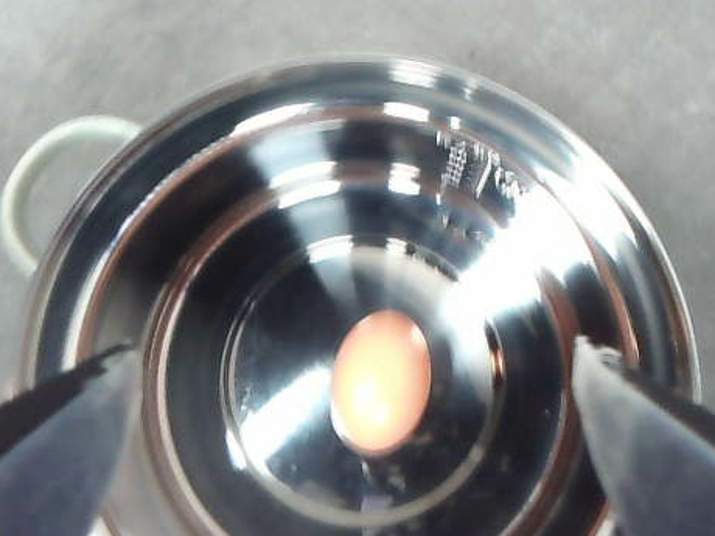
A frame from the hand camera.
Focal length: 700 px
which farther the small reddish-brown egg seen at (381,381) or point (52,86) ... Point (52,86).
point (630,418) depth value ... 11.4 cm.
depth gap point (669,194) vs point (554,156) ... 13.0 cm.
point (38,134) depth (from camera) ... 40.4 cm.
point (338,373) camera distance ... 33.9 cm.
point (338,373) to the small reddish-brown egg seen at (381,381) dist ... 2.2 cm.
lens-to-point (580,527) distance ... 27.4 cm.
